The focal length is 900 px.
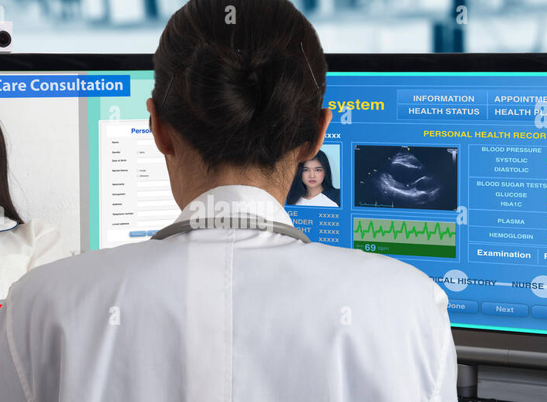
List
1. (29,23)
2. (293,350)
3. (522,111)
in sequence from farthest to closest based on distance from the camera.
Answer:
(29,23), (522,111), (293,350)

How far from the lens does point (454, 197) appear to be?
1.30m

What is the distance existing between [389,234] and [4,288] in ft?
1.89

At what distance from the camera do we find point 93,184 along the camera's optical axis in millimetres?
1335

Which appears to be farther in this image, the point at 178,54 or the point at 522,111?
the point at 522,111

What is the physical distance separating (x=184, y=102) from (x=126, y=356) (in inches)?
9.1

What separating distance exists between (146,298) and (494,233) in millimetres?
692

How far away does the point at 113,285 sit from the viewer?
0.75 meters

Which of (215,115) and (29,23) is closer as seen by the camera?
(215,115)

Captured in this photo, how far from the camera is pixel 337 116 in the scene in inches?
52.6

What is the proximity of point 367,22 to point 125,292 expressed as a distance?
6.47ft

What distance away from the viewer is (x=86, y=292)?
0.75 meters

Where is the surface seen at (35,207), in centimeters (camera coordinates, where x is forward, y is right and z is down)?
(131, -35, 1)

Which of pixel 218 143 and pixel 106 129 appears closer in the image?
pixel 218 143

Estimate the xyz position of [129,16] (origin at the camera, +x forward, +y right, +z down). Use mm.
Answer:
(2598, -413, -526)

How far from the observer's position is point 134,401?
0.75 meters

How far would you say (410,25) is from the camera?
8.49ft

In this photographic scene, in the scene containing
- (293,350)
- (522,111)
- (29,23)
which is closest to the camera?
(293,350)

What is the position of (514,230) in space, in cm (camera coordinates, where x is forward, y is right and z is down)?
(128, 34, 4)

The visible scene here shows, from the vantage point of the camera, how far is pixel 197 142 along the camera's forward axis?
815 mm

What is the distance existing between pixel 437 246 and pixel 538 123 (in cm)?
22

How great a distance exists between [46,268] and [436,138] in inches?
26.9

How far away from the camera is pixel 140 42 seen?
260 cm
